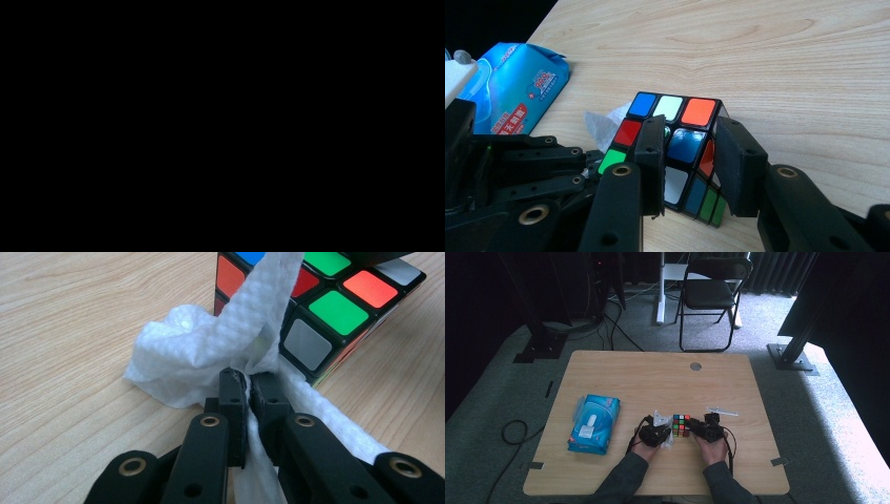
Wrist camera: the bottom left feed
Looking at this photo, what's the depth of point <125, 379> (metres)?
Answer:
Its depth is about 0.114 m.
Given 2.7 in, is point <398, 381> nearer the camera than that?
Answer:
No.
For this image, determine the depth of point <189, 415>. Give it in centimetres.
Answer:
About 10.5 cm.
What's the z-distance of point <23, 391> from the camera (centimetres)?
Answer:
10.6 cm, roughly.
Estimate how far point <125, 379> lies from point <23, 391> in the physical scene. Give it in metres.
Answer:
Looks like 0.046 m.
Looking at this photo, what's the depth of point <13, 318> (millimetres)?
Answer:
Somewhere near 127 mm.
